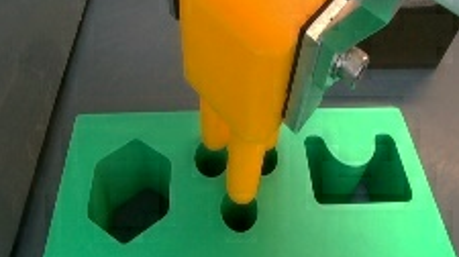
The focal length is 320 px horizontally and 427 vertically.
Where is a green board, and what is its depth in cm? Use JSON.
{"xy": [345, 243], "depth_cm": 18.1}
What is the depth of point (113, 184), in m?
0.223
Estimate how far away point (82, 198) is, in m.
0.192
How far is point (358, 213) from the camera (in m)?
0.190
